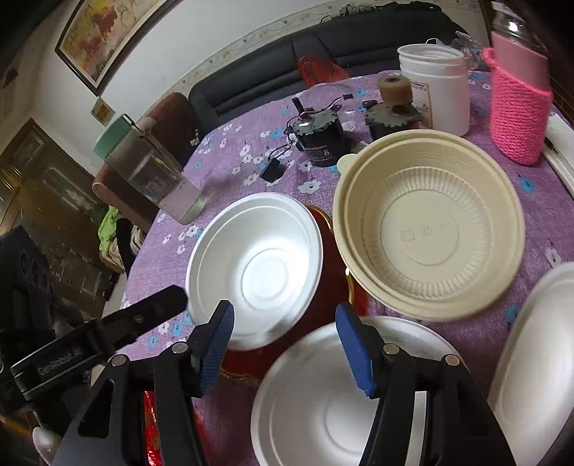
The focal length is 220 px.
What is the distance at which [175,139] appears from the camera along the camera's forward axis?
4.214 ft

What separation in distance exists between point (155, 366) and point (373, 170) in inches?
7.29

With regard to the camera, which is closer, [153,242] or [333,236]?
[333,236]

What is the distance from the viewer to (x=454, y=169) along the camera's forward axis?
142 mm

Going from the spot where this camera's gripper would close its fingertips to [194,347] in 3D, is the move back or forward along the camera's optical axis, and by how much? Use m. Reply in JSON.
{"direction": "back", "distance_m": 0.054}

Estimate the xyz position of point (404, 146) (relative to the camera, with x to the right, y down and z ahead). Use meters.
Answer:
(0.099, -0.083, 0.147)

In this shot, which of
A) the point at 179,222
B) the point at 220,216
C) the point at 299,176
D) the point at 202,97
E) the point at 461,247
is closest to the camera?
the point at 461,247

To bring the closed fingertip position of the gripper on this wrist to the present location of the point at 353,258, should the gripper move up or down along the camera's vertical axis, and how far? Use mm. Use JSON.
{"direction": "up", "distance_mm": 29}

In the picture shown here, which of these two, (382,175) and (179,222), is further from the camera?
(179,222)

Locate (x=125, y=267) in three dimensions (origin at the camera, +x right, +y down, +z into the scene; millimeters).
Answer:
(-1329, 172, 1508)

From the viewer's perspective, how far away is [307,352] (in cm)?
12.5

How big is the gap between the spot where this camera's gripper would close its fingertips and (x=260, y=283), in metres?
0.085

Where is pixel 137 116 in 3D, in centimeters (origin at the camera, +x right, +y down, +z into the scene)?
(-139.0, -125.0, 148.3)

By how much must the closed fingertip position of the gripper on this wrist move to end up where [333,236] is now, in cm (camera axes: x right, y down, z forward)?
(3.8, -4.5, 3.9)

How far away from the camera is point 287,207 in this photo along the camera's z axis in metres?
0.174

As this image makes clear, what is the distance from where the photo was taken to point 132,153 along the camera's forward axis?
0.770 feet

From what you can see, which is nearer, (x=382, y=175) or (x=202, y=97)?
(x=382, y=175)

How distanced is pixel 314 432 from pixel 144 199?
4.569ft

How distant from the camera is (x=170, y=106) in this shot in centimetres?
122.3

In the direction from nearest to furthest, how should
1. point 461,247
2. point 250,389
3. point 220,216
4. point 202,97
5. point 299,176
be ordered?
point 461,247 → point 250,389 → point 220,216 → point 299,176 → point 202,97

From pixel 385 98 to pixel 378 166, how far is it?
0.084 meters

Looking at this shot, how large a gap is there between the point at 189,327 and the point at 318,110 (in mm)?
300

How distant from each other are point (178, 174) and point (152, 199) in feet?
0.184

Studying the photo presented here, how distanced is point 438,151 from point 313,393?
0.217m

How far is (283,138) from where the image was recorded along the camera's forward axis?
324 millimetres

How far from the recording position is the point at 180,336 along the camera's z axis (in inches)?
9.24

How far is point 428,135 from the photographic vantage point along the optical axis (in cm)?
13.6
